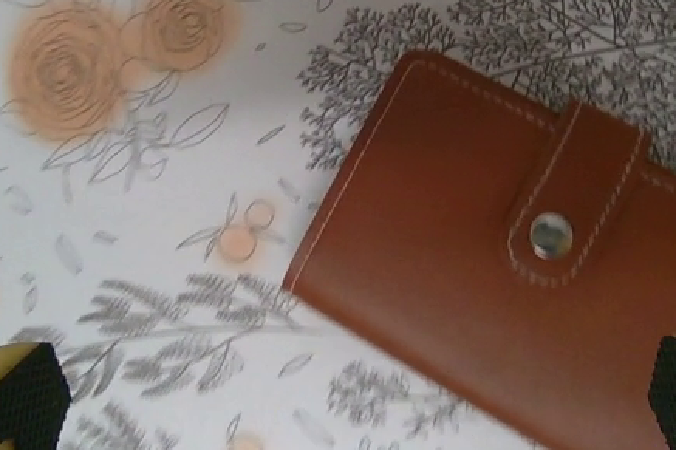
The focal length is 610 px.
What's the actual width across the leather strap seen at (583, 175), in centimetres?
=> ~2.1 centimetres
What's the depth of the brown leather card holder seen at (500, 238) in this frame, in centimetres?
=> ~14.5 centimetres
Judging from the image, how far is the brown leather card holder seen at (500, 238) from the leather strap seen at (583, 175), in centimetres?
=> ~2.4 centimetres
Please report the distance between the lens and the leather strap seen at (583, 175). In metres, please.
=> ~0.140 metres
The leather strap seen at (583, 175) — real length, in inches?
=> ~1.7 inches
